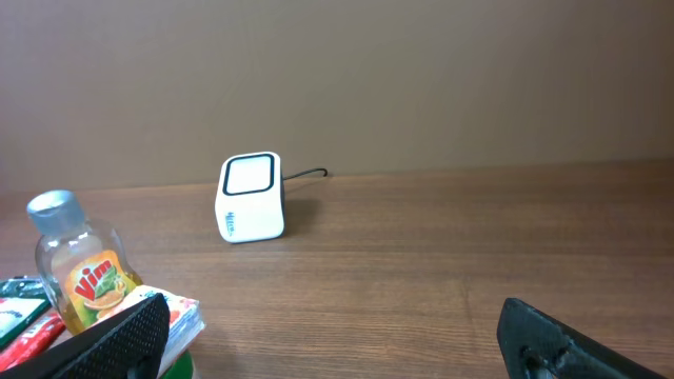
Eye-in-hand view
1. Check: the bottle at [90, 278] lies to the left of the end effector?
Yes
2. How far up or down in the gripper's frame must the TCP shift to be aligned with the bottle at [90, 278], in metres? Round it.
Down 0.11 m
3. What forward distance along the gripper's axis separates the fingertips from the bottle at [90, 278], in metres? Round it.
0.15 m
